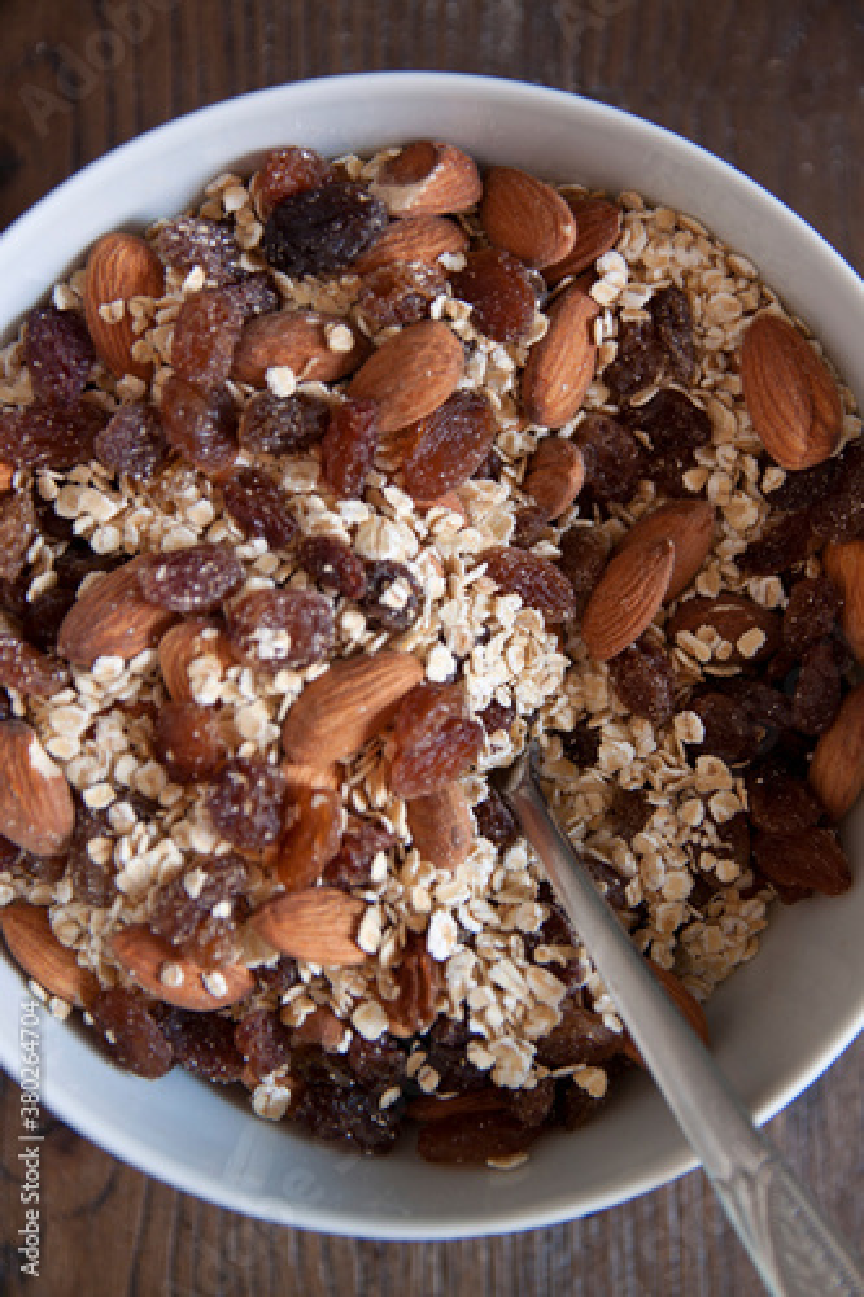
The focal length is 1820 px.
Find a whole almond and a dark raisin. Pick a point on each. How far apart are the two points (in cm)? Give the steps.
Whole almond: at (790, 395), depth: about 26.9 cm
Dark raisin: at (323, 229), depth: about 26.6 cm
Gap across the image: about 7.3 cm
Depth gap = 26.9 - 26.6 = 0.3 cm
Total distance = sqrt(gap across the image^2 + depth gap^2) = sqrt(7.3^2 + 0.3^2) = 7.3 cm
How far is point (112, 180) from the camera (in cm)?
26.5
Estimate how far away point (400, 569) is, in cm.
26.0
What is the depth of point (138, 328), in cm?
26.9
